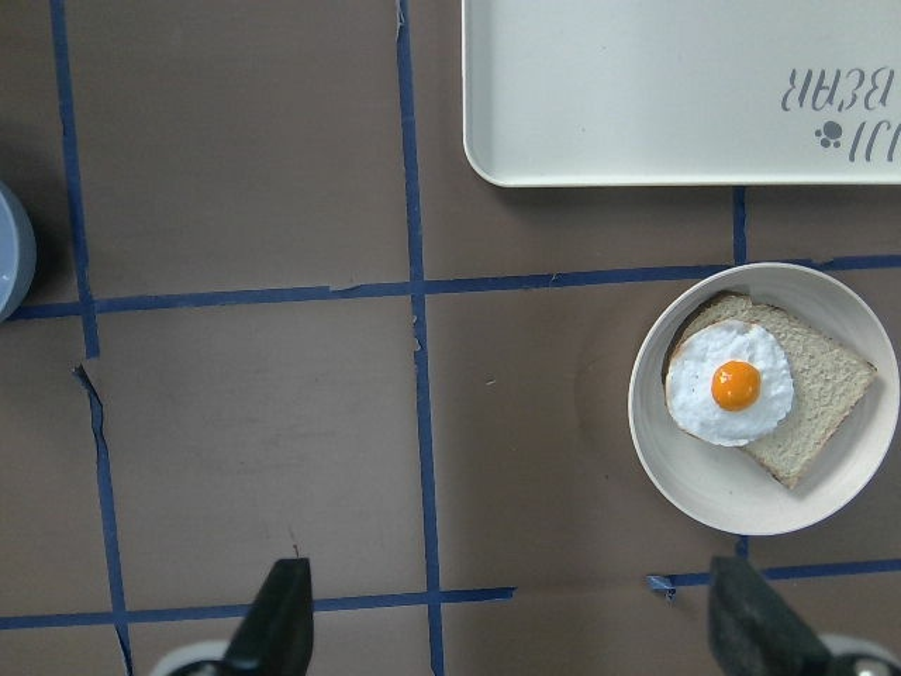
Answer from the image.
What depth would a depth sensor at the camera report for the fried egg at [729, 387], in cm? Roughly is fine. Just the number.
46
I'm aiming for the fried egg at [729, 387]: left or right from here?
right
sideways move needed to align with the bread at [834, 376], in cm? Roughly is fine. Just the number. Use signs: + is left.
-26
Still short of the bread at [834, 376] after the jaws advance 40 centimeters straight ahead? Reply YES or NO.
NO
